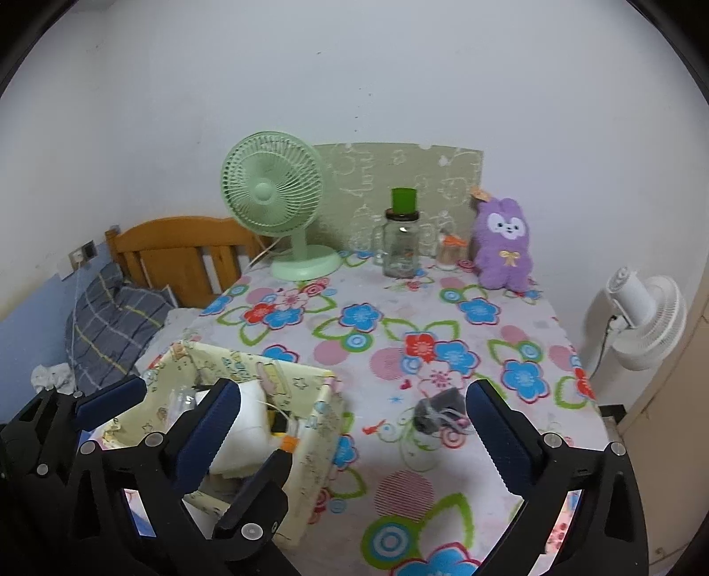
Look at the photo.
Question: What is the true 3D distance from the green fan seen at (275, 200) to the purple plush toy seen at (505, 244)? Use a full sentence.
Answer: Going straight from the green fan seen at (275, 200) to the purple plush toy seen at (505, 244) covers 0.465 meters.

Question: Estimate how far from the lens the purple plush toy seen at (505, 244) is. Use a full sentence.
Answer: The camera sees the purple plush toy seen at (505, 244) at a depth of 0.495 meters.

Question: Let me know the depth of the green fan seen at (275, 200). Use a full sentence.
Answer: The green fan seen at (275, 200) appears at a camera distance of 0.455 meters.

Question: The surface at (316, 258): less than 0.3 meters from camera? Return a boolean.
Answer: False

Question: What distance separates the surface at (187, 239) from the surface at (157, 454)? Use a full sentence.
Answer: The distance of the surface at (187, 239) from the surface at (157, 454) is about 0.924 meters.

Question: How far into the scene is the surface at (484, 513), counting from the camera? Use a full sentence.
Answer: The depth at the surface at (484, 513) is 0.182 meters.

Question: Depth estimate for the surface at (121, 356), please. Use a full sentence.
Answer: Measured from the camera, the surface at (121, 356) is 0.652 meters away.

